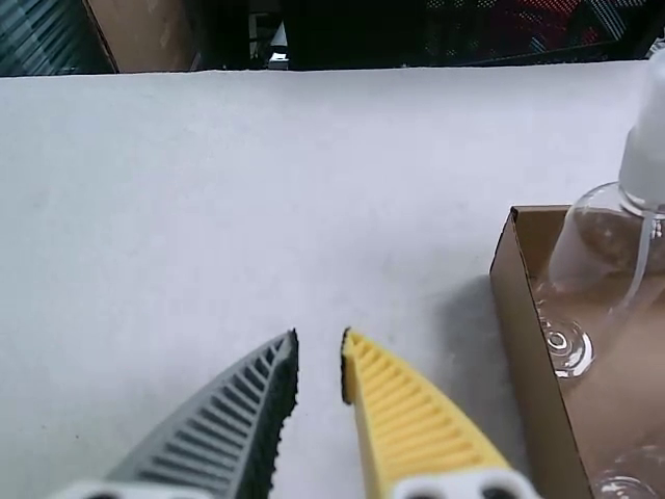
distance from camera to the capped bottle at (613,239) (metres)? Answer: 0.17m
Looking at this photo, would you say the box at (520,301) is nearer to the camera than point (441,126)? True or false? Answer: true
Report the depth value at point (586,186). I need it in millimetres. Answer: 319mm
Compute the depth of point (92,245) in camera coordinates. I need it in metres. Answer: 0.30m
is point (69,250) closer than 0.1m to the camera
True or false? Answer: false
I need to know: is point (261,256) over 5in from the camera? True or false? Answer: true
